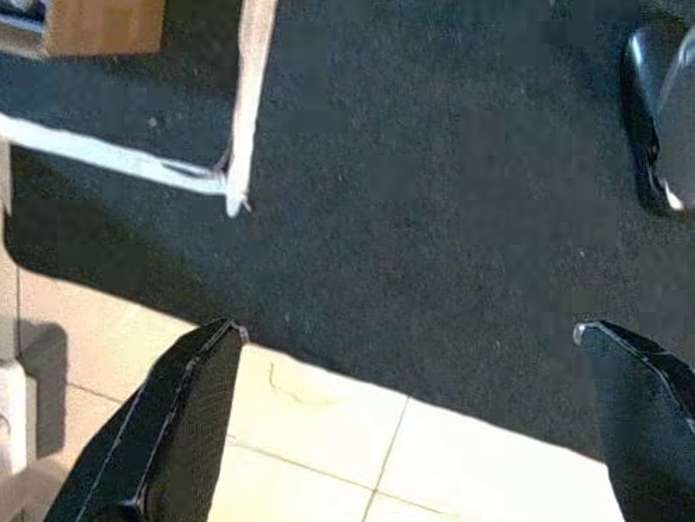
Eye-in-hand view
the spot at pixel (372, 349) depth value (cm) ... 73.2
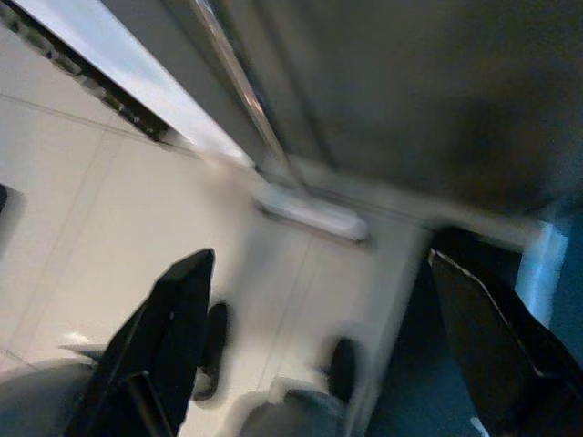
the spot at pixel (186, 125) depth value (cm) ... 58.8
